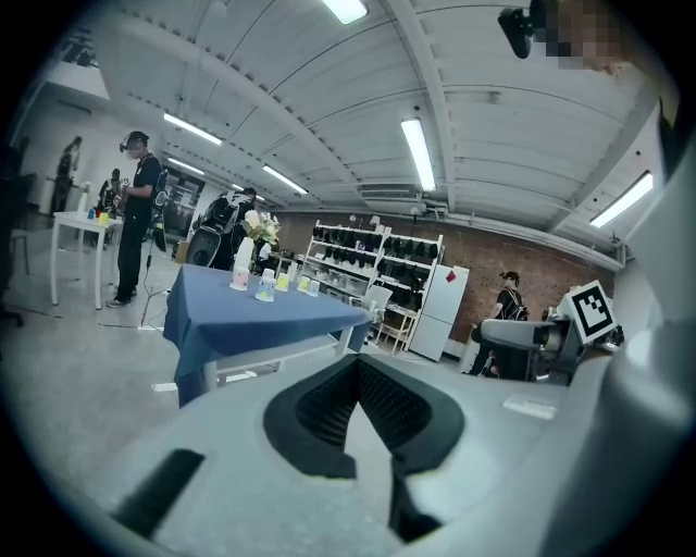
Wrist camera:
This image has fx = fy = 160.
(1) Does pixel (214, 272) or pixel (472, 165) sit farther from the camera? Reply in plain English.
Solution: My answer is pixel (472, 165).
(2) Does pixel (315, 273) or pixel (419, 186) sit farther from the camera? Reply in plain English.
Solution: My answer is pixel (315, 273).
(3) Does pixel (346, 249) or pixel (465, 215) sit farther from the camera? Reply in plain English.
Solution: My answer is pixel (346, 249).
(4) Looking at this photo, what's the depth of pixel (258, 134)? Measure in cm. Reply in plain English.
Solution: It's 224 cm away.
